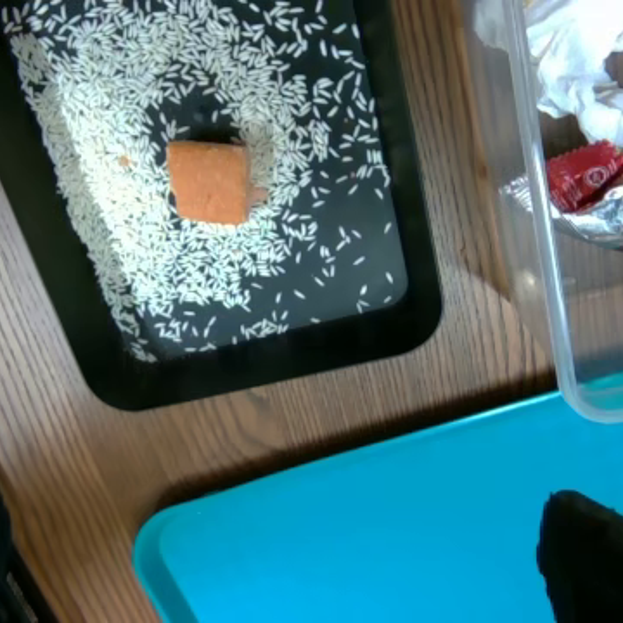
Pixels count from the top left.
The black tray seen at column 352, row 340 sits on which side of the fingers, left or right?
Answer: Right.
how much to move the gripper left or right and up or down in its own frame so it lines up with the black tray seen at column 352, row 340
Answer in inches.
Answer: Right 1.7 inches, down 3.0 inches.
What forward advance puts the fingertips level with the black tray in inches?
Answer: Around 7.8 inches.
